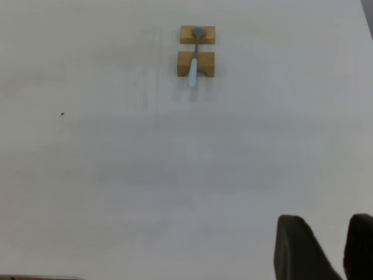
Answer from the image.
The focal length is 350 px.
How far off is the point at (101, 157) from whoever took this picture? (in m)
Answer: 0.520 m.
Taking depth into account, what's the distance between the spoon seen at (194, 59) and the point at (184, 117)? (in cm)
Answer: ~9.7 cm
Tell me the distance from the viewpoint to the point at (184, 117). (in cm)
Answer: The depth is 55.2 cm.
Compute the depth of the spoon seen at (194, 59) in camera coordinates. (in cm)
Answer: Around 56.5 cm.
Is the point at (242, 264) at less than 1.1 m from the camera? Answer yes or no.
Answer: yes
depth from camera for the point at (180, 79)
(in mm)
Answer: 591 mm or so.
